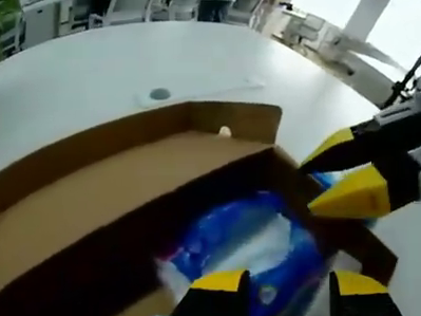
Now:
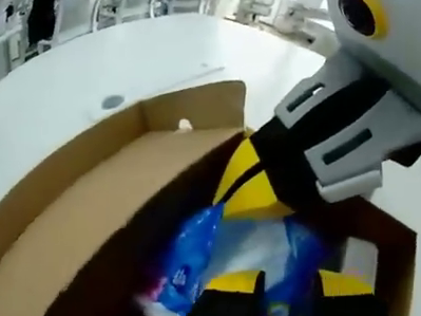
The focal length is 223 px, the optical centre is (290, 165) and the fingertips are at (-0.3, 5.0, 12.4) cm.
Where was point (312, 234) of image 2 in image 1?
[313, 240]
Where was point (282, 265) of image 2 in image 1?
[281, 259]
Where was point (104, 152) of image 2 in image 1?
[147, 137]
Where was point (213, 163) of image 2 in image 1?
[244, 167]
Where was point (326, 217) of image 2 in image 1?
[327, 230]
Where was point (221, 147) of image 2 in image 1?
[251, 156]
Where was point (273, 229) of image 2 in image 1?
[281, 229]
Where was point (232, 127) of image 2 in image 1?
[265, 143]
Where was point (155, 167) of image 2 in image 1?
[191, 160]
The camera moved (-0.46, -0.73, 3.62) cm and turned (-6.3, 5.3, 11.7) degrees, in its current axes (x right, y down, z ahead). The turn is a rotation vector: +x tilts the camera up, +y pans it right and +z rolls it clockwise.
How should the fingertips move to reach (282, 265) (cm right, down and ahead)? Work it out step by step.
Same point in image 1: (281, 259)
Lens distortion: small
Without the rotation = (281, 259) rotated by (6.3, -5.3, -11.7) degrees = (277, 234)
Disparity in y = 234 - 265 = -31 px
Pixels from centre = 234 - 165 = 69 px
Depth = (focal length × move down - pixels from centre × move ahead) / disparity = (223 × (-0.73) - 69 × 3.62) / (-31) = (-162.79 - 249.78) / (-31) = -412.57 / (-31) = 13.3 cm
Right of the camera ≈ -0.5 cm
Down from the camera ≈ 6.4 cm
From the fingertips = (right, down, depth) - fingertips = (-0.5, 6.4, 13.3) - (-0.3, 5.0, 12.4) = (-0.2, 1.4, 0.9) cm
Is that point where the fingertips would close? maybe
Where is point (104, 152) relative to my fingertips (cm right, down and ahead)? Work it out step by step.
Same point in image 1: (147, 137)
Lens distortion: too large to triangulate
Depth by eye ≈ 17.7 cm
Right of the camera ≈ -19.8 cm
Down from the camera ≈ -1.4 cm
From the fingertips = (right, down, depth) - fingertips = (-19.8, -1.4, 17.7) - (-0.3, 5.0, 12.4) = (-19.5, -6.4, 5.3) cm
Is that point where the fingertips would close? no
